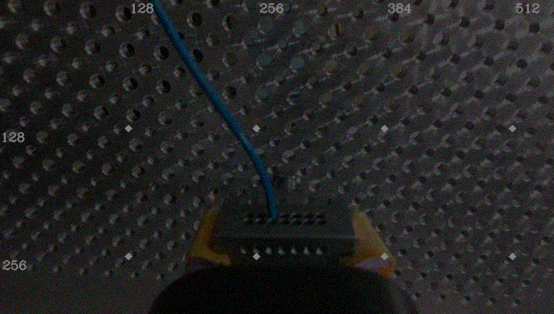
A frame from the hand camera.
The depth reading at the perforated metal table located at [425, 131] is 25.1 centimeters.
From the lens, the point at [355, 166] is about 26.4 centimeters away.
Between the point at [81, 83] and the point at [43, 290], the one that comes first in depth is the point at [81, 83].
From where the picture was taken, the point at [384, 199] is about 27.4 centimeters away.
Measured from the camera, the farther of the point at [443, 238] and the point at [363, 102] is the point at [443, 238].
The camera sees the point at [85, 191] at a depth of 28.1 centimeters.
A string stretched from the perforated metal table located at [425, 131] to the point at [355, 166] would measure 4.9 centimeters.
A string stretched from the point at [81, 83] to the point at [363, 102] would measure 17.5 centimeters.
